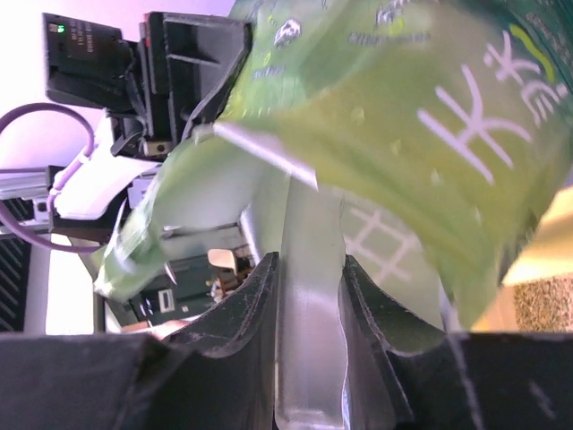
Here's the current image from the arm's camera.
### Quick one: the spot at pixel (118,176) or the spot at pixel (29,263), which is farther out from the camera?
spot at pixel (29,263)

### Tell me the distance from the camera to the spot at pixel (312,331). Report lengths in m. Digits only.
0.128

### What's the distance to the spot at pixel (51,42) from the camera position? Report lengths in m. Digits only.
0.295

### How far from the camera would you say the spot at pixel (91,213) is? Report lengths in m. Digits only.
0.540

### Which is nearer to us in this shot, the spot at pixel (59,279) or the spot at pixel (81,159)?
spot at pixel (81,159)

